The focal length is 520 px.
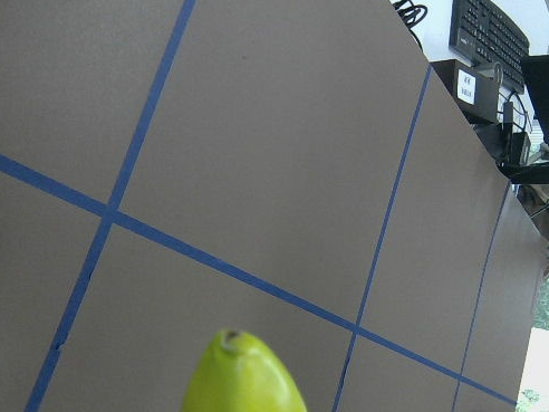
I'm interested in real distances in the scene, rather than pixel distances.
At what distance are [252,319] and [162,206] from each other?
0.16m

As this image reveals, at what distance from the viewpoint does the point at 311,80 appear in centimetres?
56.5

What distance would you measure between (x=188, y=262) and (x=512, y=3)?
1215mm

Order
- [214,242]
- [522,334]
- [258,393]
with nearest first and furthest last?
1. [258,393]
2. [214,242]
3. [522,334]

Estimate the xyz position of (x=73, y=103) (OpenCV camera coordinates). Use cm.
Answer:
(-14.2, -7.3, 36.4)

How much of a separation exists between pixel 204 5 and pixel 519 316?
3.490 ft

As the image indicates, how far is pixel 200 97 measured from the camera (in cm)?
45.0

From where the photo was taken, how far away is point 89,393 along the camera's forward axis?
38.6 centimetres

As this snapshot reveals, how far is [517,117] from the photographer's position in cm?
137.4

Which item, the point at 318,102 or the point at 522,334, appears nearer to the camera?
the point at 318,102

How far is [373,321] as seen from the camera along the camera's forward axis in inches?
27.60

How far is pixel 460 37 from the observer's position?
1.06 meters

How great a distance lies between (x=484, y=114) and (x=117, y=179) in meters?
0.87

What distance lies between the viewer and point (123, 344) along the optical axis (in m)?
0.41

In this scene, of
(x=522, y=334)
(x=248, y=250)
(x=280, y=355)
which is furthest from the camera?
(x=522, y=334)

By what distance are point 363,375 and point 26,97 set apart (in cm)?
54.4

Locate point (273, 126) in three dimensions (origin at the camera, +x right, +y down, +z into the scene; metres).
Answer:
(-0.001, -0.080, 0.525)

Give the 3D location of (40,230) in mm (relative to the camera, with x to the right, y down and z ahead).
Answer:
(-161, 17, 351)

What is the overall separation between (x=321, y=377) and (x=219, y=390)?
1.645ft

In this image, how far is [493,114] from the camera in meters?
1.09

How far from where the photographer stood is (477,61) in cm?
114.3

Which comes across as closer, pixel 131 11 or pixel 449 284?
pixel 131 11

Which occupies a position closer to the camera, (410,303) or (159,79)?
(159,79)
